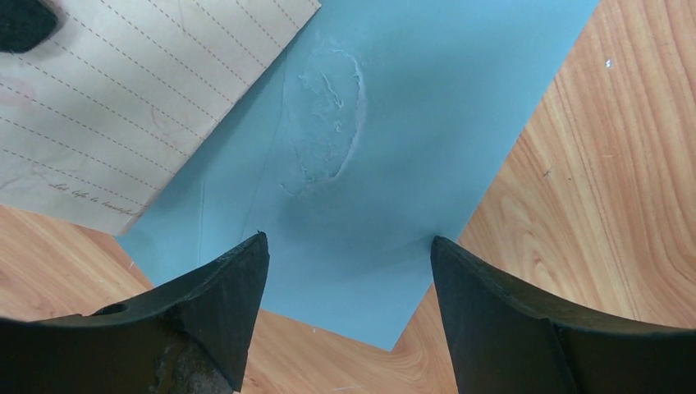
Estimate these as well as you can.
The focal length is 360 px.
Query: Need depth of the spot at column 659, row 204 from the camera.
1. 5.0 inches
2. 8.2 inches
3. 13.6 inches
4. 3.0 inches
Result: 1.
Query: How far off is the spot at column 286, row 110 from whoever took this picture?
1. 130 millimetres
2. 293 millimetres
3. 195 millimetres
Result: 1.
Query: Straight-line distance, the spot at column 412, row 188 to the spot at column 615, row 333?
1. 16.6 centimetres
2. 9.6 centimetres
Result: 2.
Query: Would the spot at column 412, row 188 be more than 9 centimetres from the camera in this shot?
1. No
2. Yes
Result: 2.
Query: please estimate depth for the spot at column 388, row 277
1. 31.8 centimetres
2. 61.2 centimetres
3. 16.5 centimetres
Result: 3.
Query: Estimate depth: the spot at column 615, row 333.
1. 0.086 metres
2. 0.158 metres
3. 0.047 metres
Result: 3.
